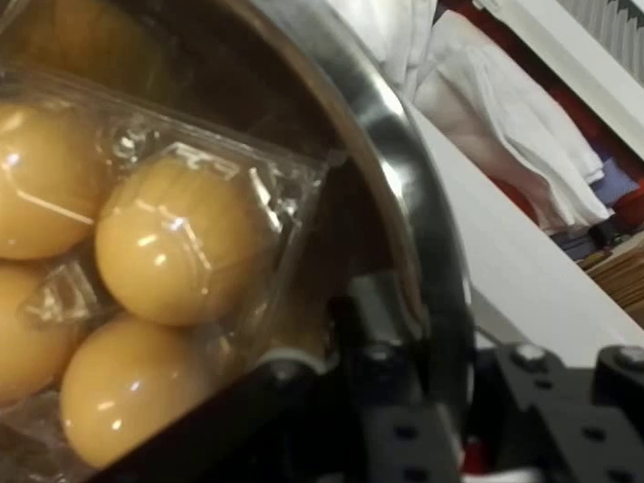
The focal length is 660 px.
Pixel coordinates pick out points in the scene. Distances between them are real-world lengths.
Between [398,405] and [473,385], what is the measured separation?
0.077 feet

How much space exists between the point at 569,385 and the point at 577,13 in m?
0.461

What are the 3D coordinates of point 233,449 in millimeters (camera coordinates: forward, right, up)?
(100, -14, -32)

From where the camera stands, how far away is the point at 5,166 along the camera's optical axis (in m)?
0.165

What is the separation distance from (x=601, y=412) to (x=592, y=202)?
35.3cm

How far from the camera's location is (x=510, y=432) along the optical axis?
103mm

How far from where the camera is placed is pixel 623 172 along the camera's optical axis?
17.76 inches

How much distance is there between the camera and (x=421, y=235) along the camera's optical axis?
5.62 inches

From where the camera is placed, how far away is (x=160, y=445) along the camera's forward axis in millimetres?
98

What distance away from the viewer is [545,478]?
9.7cm

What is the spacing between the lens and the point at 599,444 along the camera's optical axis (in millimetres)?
101

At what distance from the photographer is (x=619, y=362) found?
0.130 metres

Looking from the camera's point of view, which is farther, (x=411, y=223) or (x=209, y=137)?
(x=209, y=137)

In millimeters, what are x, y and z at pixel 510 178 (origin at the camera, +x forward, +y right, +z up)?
(467, 127, 43)

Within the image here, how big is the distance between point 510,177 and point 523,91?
5.8 cm

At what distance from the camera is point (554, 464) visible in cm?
9.7

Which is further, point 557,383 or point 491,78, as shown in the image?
point 491,78

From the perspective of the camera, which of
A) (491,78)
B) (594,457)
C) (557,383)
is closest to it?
(594,457)

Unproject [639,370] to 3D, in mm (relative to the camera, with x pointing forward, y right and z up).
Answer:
(128, 58, -24)

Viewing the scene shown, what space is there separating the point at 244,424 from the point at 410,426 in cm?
2.6

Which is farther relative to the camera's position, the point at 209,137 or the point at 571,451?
the point at 209,137

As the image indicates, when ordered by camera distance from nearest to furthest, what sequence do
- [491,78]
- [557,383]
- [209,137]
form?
[557,383]
[209,137]
[491,78]

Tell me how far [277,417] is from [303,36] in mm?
80
